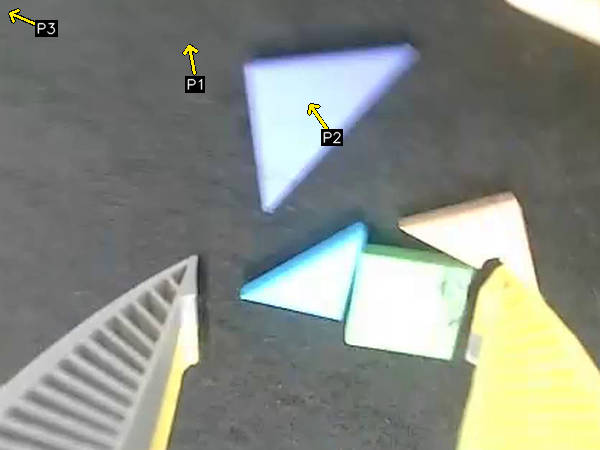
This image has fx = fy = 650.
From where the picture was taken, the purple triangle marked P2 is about twenty centimetres away.
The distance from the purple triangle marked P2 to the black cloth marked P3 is ten centimetres.
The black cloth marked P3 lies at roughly nineteen centimetres from the camera.
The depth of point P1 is nineteen centimetres.
